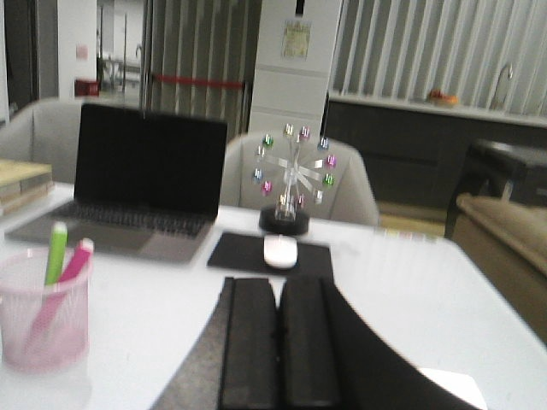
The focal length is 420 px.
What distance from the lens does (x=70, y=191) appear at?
3.097 ft

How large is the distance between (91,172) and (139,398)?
1.890 feet

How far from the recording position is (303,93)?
3345 millimetres

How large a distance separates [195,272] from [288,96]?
2876 mm

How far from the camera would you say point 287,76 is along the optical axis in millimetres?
3331

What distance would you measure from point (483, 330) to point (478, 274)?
20.4cm

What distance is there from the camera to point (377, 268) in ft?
2.468

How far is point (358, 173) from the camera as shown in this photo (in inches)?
41.92

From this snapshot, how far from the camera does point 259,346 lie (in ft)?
0.285

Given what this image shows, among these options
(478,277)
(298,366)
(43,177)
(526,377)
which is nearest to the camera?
(298,366)

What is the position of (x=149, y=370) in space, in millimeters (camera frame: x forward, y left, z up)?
(446, 127, -184)

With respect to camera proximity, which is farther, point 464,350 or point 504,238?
point 504,238

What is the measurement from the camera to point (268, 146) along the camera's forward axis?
2.718 ft

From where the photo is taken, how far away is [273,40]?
327.6 cm

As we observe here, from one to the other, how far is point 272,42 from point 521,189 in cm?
219.0

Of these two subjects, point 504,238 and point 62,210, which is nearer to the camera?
point 62,210

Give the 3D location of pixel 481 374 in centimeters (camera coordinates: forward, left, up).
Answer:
(50.7, -25.2, -21.4)

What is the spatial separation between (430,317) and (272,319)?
1.936 feet

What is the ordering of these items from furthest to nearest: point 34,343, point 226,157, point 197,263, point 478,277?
1. point 226,157
2. point 478,277
3. point 197,263
4. point 34,343

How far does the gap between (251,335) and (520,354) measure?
600 mm

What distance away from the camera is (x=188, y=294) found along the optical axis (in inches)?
23.45

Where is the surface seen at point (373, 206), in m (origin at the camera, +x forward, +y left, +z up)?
(1.009, -0.245, -0.026)

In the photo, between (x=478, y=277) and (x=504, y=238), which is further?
(x=504, y=238)
